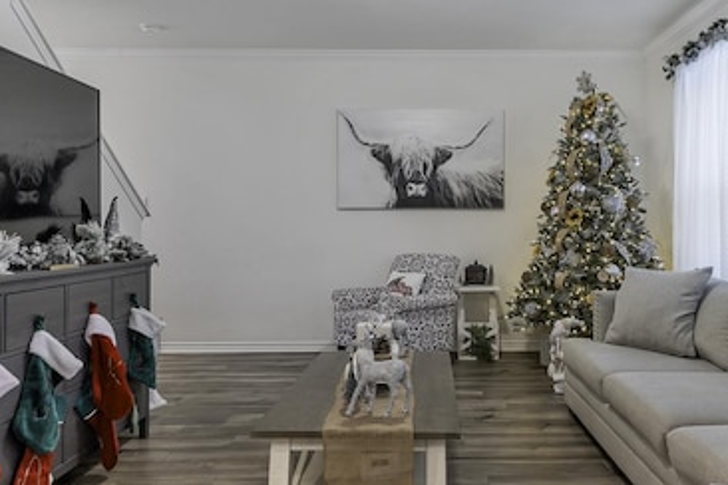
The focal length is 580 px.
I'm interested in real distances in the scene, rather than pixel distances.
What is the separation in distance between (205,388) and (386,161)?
247cm

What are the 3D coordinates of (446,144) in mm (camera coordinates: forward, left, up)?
(5325, -788, 931)

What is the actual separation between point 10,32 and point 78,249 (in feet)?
3.65

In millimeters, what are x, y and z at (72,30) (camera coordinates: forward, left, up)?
(5042, 2414, 1790)

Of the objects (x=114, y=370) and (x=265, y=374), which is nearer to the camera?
(x=114, y=370)

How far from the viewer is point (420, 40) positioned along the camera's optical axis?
498 cm

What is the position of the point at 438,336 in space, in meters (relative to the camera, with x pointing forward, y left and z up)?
(4.92, -0.65, -0.79)

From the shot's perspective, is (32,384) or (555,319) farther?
(555,319)

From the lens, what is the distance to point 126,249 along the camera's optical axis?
11.0 feet

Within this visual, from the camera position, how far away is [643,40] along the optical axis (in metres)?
4.86

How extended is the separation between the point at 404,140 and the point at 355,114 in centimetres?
52

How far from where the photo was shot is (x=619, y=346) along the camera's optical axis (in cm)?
324

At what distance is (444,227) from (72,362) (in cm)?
354

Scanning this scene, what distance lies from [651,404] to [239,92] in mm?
4494

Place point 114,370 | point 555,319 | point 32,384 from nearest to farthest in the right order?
1. point 32,384
2. point 114,370
3. point 555,319

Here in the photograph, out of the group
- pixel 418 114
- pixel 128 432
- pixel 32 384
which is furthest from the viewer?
pixel 418 114

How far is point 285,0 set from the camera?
4.14 m

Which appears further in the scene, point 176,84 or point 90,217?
point 176,84

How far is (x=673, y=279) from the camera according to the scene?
3.20 m

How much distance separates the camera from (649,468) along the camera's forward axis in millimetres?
2287

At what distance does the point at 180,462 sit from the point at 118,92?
381 cm

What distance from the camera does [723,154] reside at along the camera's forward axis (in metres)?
3.69

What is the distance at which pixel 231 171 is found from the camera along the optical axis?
18.3 feet
